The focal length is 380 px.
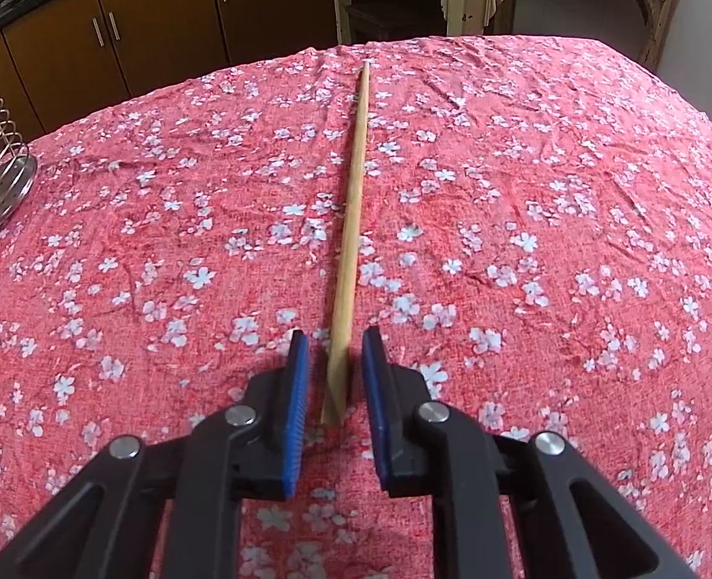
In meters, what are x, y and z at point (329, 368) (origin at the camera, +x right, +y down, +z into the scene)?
(-0.009, 0.026, 0.124)

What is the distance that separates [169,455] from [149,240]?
0.390 feet

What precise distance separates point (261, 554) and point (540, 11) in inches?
63.41

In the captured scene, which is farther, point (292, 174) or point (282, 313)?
point (292, 174)

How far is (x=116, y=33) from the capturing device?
31.89 inches

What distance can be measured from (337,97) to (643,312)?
0.216 meters

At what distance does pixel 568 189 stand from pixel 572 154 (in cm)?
4.2

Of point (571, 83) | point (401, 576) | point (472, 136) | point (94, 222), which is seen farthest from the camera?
point (571, 83)

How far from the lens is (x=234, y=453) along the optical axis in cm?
7.1

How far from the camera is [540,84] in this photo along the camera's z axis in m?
0.249

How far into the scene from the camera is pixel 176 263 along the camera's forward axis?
150 mm

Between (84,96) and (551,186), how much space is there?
1.382 meters

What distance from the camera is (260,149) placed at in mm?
194

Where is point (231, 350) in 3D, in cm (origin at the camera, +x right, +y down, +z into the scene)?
(-4.3, 2.2, 12.8)

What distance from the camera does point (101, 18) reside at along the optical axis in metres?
0.744

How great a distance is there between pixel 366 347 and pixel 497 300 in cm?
5.9

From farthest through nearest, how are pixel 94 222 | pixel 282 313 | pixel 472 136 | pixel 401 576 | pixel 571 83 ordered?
pixel 571 83
pixel 472 136
pixel 94 222
pixel 282 313
pixel 401 576

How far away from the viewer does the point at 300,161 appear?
7.38 inches

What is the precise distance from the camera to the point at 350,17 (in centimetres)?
90.4

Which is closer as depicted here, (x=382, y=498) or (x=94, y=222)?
(x=382, y=498)

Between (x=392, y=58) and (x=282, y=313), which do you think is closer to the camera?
(x=282, y=313)

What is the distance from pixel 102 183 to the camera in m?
0.184

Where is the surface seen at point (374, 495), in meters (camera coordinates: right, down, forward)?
(0.006, 0.061, 0.101)
